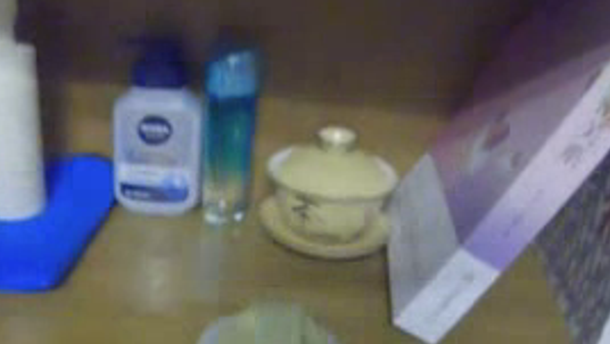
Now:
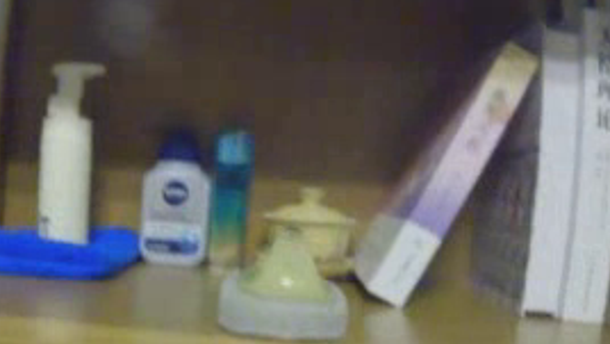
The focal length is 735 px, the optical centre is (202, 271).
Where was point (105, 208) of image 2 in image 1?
[68, 135]
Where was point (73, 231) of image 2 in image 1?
[24, 200]
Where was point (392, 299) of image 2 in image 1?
[425, 337]
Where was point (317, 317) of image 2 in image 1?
out of view
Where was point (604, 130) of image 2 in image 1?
out of view
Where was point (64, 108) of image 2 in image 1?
out of view
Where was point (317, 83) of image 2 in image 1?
out of view
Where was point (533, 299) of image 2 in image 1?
out of view
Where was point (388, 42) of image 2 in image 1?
out of view
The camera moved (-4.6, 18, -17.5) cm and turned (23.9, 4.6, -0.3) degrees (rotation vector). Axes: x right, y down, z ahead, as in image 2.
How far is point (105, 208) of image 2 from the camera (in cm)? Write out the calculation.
Match in image 1: (68, 135)
Lens distortion: too large to triangulate
Depth by eye ≈ 71.0 cm
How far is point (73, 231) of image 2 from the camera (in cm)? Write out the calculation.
Match in image 1: (24, 200)
Lens distortion: too large to triangulate
Depth by eye ≈ 63.0 cm
